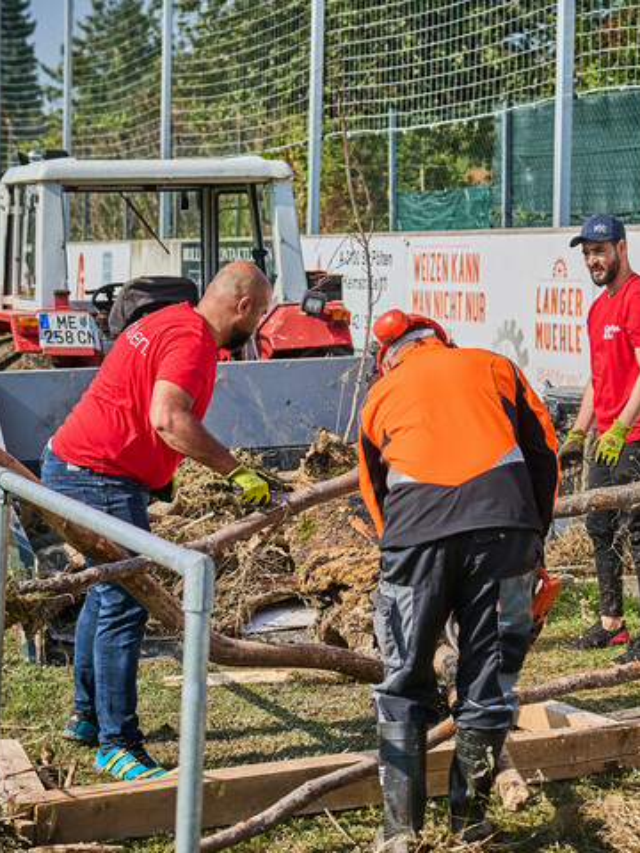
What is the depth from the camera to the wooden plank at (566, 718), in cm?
571.1
